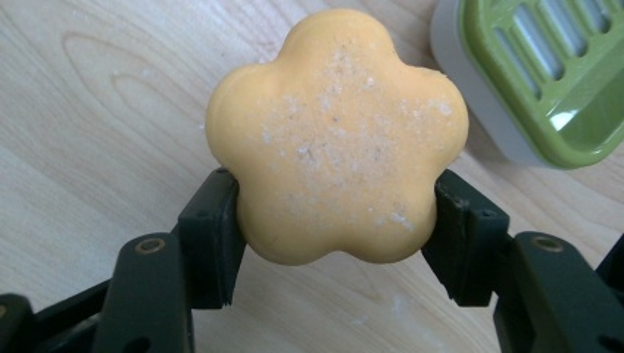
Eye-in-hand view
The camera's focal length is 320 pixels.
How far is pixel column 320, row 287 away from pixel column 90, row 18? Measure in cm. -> They're about 14.8 centimeters apart.
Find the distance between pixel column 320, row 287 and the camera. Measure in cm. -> That's 15.2 centimeters.
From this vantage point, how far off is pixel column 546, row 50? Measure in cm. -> 15.4 centimeters or so.
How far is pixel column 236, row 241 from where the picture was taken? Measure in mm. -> It's 83 millimeters away.
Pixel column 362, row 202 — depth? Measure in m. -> 0.077 meters from the camera.
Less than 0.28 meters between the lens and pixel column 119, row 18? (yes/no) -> Yes
